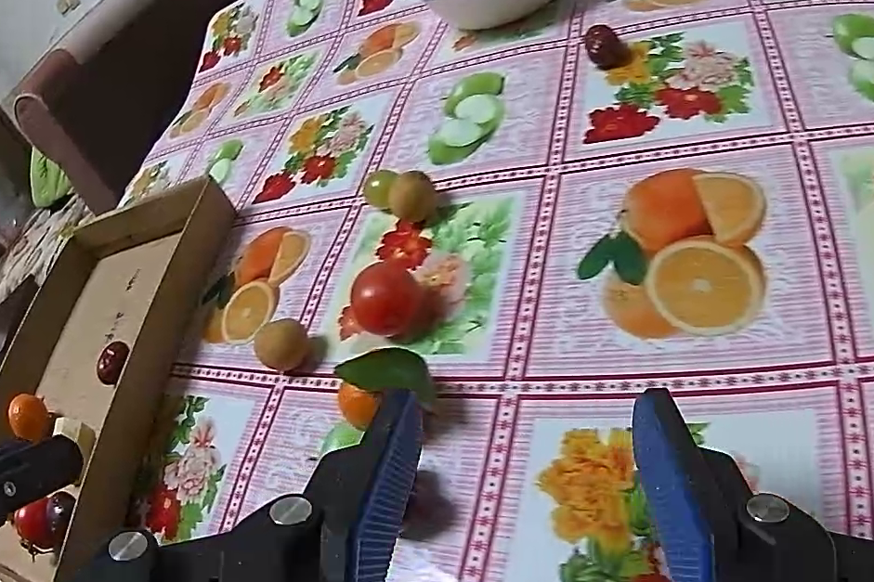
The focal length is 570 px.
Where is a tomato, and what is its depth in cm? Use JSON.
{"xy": [384, 291], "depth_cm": 23.8}
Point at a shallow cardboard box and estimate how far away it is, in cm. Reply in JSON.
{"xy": [132, 270], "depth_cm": 38.0}
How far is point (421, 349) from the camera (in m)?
0.243
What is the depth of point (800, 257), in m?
0.205
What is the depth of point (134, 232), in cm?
39.6
